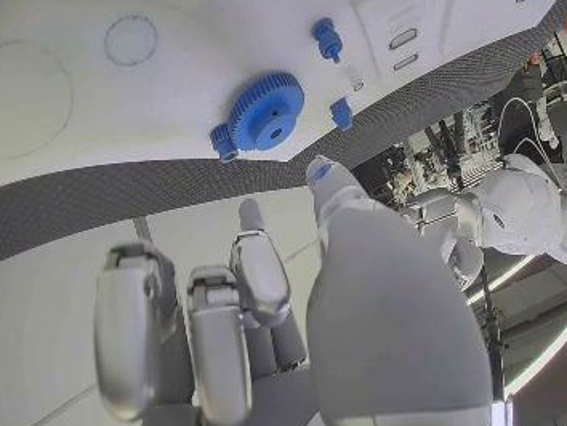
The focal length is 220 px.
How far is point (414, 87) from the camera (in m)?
0.25
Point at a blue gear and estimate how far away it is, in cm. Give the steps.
Position in the image: (265, 114)
Endpoints: (236, 144), (297, 83)
Span in pixels = √((297 − 236)² + (144 − 83)²) = 86 px
Real span ≈ 5.8 cm
Distance = focal length × real span ÷ span in pixels = 220 × 5.8 ÷ 86 = 14.8 cm
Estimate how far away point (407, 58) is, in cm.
15.6
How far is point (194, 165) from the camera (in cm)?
20.9
